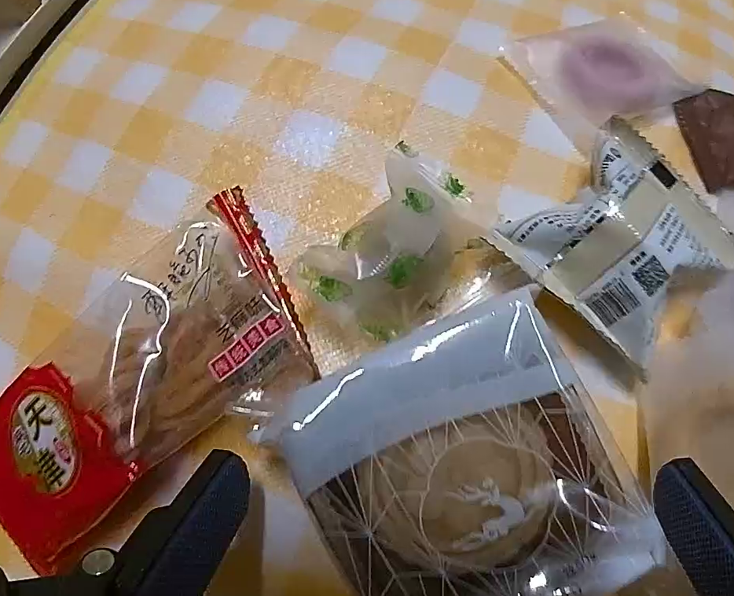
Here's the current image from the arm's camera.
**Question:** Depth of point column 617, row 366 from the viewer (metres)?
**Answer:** Estimated at 0.153 metres.

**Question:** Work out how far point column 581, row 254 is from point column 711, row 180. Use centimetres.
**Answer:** Somewhere around 8.6 centimetres.

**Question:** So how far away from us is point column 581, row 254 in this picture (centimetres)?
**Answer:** Looks like 15.1 centimetres.

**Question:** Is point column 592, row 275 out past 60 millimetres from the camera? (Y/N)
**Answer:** Y

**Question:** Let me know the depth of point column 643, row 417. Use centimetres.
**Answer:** Roughly 14.5 centimetres from the viewpoint.

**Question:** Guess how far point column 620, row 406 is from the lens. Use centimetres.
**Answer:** Roughly 15.0 centimetres.

